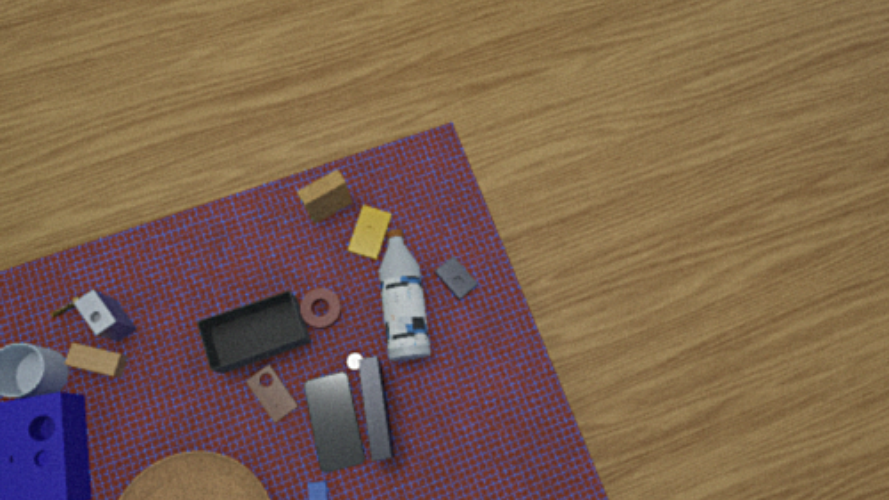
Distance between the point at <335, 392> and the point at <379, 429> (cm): 13.9 cm
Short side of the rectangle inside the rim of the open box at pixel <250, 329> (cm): 8.1 cm
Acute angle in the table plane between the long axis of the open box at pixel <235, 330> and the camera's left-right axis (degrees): 20 degrees
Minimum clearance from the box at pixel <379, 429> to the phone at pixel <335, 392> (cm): 1.7 cm
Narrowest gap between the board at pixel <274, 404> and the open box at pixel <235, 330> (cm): 1.3 cm
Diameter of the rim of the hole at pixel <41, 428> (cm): 4.0 cm
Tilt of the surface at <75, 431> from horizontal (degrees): 90 degrees
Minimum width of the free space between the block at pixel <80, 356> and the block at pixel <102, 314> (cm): 1.9 cm
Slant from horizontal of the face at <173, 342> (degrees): 0 degrees
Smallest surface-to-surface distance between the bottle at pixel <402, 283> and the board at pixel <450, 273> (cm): 3.0 cm
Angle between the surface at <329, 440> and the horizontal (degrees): 0 degrees
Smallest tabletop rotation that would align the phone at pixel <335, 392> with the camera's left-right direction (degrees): 76 degrees
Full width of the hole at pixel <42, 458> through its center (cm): 2.5 cm
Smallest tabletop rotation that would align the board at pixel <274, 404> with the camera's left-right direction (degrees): 53 degrees
